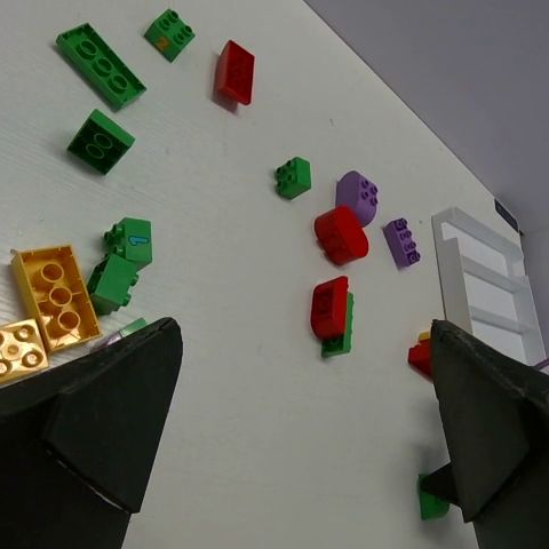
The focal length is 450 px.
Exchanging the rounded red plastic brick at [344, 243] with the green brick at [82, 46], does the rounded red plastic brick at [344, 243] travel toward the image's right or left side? left
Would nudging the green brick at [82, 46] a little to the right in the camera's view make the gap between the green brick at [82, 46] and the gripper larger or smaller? smaller
